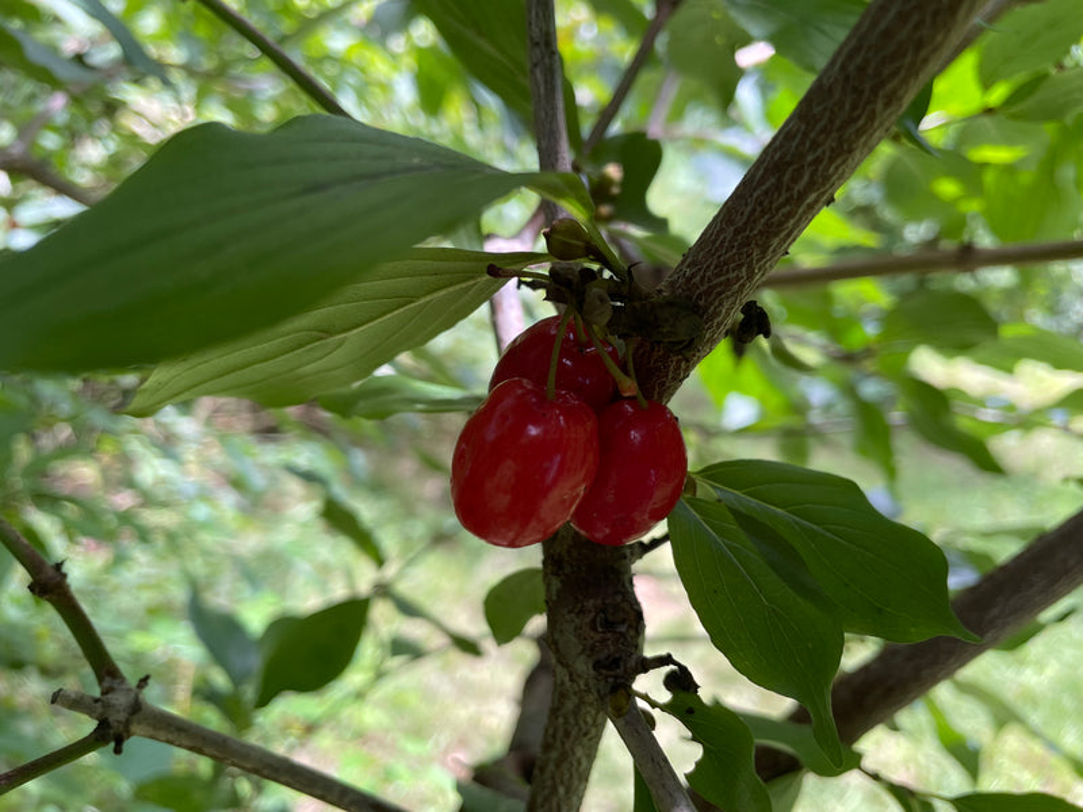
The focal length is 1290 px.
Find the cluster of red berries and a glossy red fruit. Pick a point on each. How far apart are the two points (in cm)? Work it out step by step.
Cluster of red berries: at (565, 449), depth ≈ 13.6 cm
Glossy red fruit: at (523, 463), depth ≈ 13.5 cm
Offset across the image ≈ 0.5 cm
Depth offset = 13.6 − 13.5 = 0.1 cm
Straight-line distance = √(offset across the image² + depth offset²) = √(0.5² + 0.1²) = 0.5 cm
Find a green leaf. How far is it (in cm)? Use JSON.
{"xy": [335, 333], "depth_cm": 14.5}
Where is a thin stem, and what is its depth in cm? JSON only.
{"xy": [557, 353], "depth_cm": 13.8}
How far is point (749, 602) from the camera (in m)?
0.15
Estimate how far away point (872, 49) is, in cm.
11.6
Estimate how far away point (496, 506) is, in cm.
13.7
